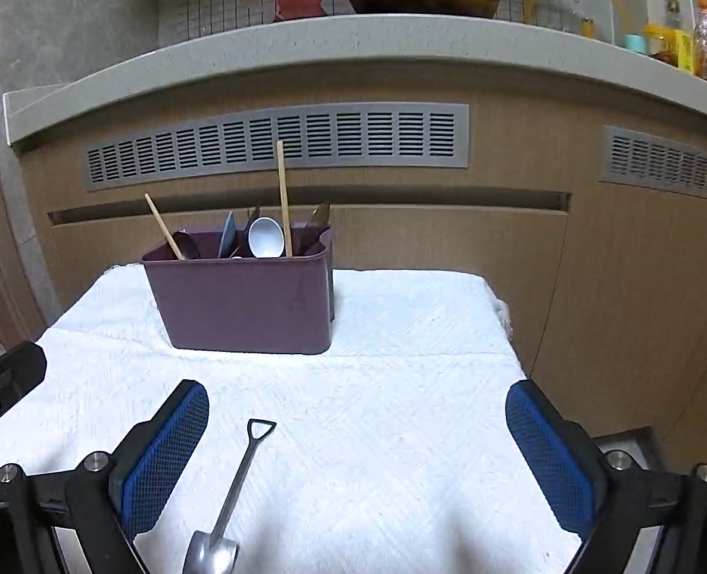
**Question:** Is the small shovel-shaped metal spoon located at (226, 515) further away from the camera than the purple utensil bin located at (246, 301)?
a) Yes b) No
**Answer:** b

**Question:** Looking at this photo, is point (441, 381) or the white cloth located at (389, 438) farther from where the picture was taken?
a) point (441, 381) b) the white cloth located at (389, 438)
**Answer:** a

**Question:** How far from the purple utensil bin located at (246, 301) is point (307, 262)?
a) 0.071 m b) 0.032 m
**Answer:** a

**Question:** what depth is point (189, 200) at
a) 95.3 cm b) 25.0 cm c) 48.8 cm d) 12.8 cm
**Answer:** c

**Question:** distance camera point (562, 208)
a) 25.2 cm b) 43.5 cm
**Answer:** b

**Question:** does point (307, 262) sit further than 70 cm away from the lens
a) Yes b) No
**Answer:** b

